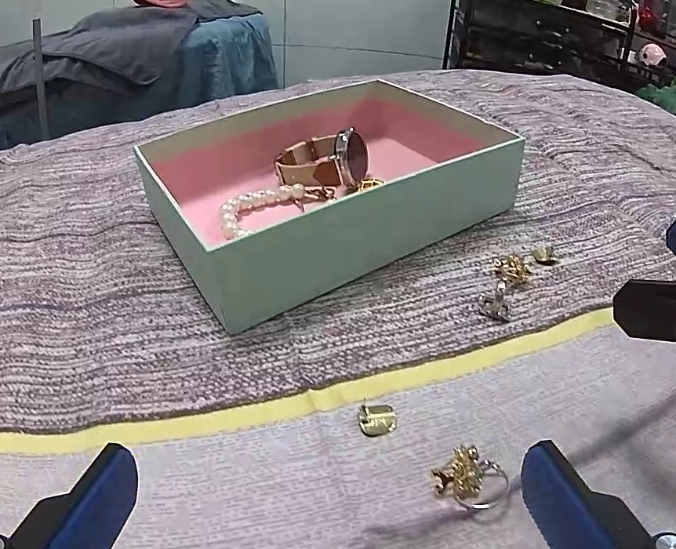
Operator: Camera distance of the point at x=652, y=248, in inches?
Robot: Its depth is about 10.3 inches.
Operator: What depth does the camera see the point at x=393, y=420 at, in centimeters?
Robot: The depth is 17.7 centimeters.
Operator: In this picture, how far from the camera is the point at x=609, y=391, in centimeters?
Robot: The camera is 17.6 centimeters from the point at x=609, y=391.
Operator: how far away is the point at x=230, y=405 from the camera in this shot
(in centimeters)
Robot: Roughly 18.7 centimeters from the viewpoint.
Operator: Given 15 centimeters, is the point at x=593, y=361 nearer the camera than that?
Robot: No
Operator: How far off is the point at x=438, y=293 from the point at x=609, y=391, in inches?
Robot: approx 3.8 inches
